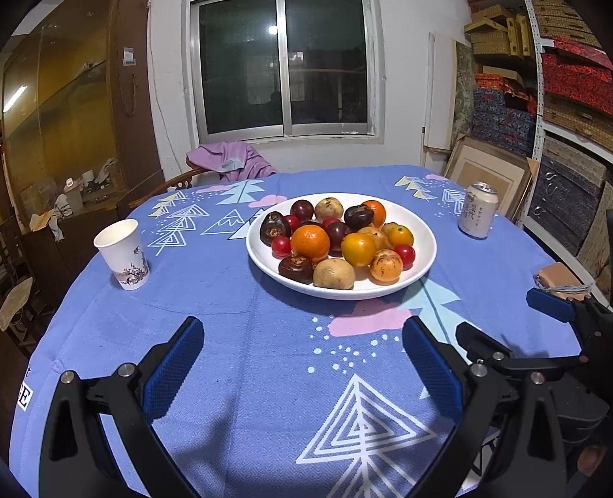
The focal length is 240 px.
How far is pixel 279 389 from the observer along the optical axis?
17.8cm

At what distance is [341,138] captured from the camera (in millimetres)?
1366

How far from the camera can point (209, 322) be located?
239 millimetres

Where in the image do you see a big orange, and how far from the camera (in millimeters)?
(310, 241), 279 millimeters

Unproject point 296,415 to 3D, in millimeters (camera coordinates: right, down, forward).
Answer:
(-8, 130, 158)

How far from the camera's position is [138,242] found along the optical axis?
0.27 m

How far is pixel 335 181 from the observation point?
1.858 feet

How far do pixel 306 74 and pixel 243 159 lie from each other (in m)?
0.72

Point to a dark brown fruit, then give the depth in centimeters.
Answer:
(296, 267), 26.1 centimeters

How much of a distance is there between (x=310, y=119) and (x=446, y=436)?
1.57 metres

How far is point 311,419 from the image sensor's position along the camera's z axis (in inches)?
6.11

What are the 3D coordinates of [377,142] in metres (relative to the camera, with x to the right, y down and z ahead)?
(0.443, -0.665, 1.369)

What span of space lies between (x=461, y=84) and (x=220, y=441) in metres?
1.91

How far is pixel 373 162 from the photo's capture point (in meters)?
1.43

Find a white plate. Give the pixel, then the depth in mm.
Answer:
[426,244], 301 mm

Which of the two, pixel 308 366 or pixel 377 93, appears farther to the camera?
pixel 377 93

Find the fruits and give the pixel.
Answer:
(338,239)

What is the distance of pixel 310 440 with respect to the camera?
14.0cm

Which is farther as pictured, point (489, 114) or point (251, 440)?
point (489, 114)

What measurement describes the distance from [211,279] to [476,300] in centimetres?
34.0

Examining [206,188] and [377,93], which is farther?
[377,93]

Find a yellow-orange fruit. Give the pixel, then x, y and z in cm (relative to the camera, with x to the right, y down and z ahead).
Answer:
[358,248], at (5.5, 0.0, 25.5)
